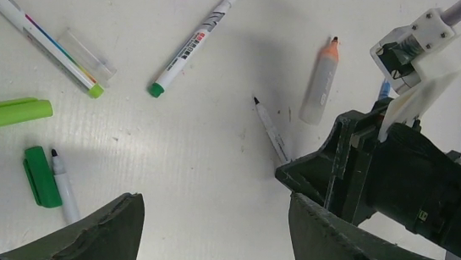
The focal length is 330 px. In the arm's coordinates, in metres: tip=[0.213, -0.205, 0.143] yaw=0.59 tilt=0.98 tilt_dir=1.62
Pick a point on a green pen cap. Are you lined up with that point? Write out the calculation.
Green pen cap: at (6, 113)
Going straight down, the gripper lands at: (114, 173)
Gap right in the picture ≈ -0.070 m
Gap up in the picture ≈ 0.042 m
Picture right, in the arm's axes = (cos(yaw), sin(yaw)) = (cos(0.59), sin(0.59)) = (0.831, 0.556)
Picture up, in the arm's axes = (-sin(yaw), cos(yaw)) = (-0.556, 0.831)
Move = gap right · picture right + gap up · picture up = -0.070 · (0.831, 0.556) + 0.042 · (-0.556, 0.831) = (-0.082, -0.004) m
Target = tip + move = (0.213, -0.205) + (-0.082, -0.004) = (0.131, -0.209) m
Distance to move = √((-0.082)² + (-0.004)²) = 0.082 m
Lined up (within 0.02 m)? 0.082 ≥ 0.02, so no
